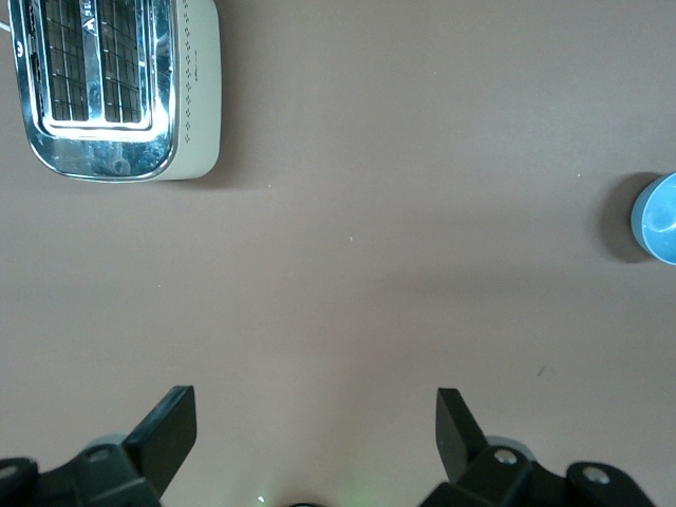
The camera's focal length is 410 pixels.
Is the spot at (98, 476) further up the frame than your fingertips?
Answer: no
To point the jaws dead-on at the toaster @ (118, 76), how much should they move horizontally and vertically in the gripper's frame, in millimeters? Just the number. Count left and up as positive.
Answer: (+215, +223)
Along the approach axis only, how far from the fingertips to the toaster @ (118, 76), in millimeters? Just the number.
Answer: 266
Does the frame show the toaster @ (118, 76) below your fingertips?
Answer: no
